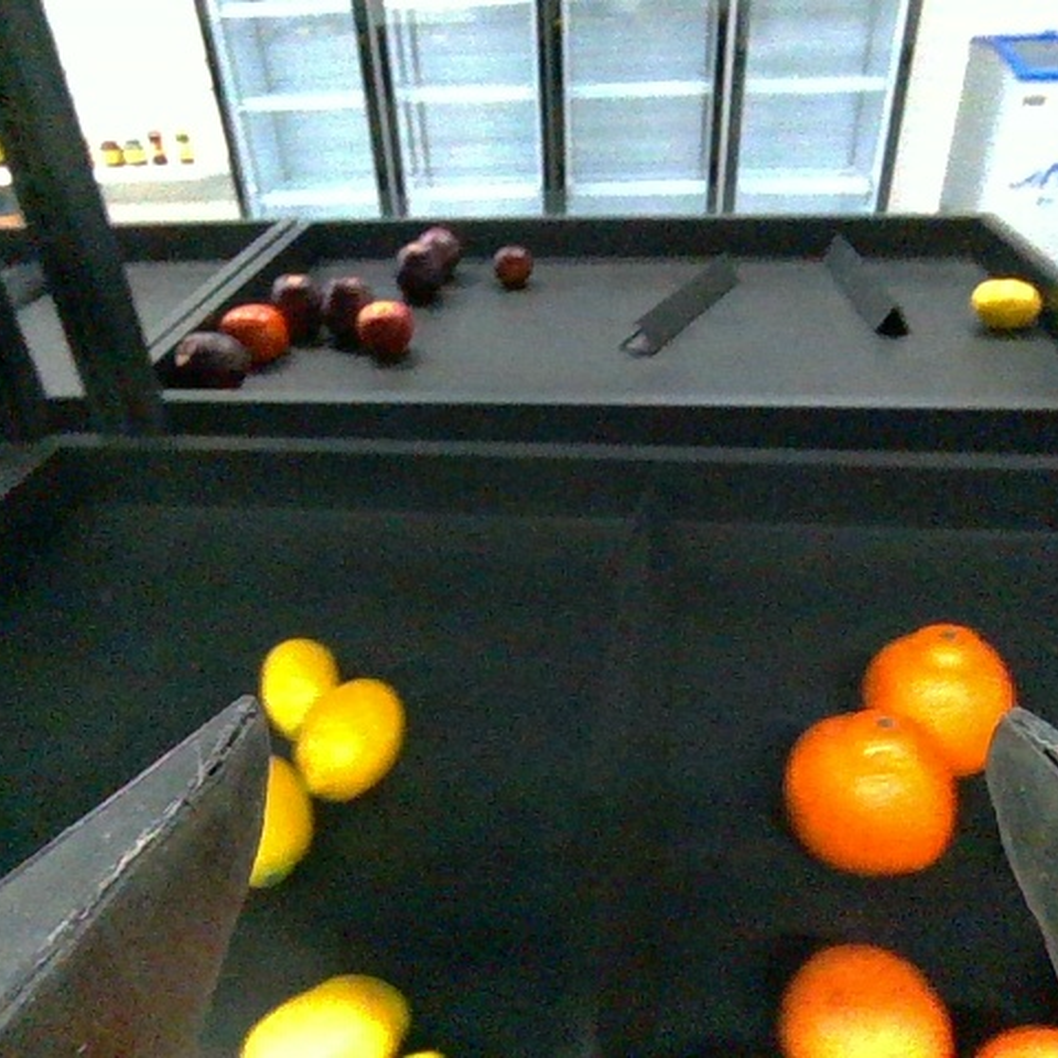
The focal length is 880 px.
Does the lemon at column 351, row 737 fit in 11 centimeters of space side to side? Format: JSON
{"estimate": true}
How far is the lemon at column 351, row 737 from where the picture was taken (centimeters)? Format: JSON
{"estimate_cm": 56.4}
